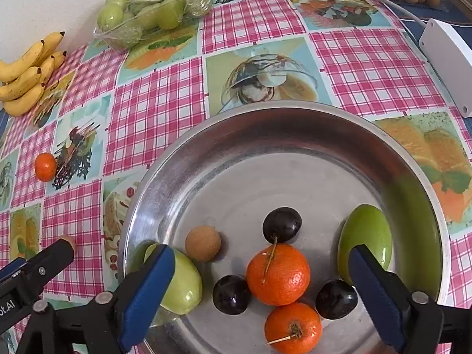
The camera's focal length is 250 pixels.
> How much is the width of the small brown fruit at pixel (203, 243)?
I'd put it at 2.8 centimeters.
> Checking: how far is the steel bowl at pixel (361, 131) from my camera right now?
Looks like 16.4 centimeters.
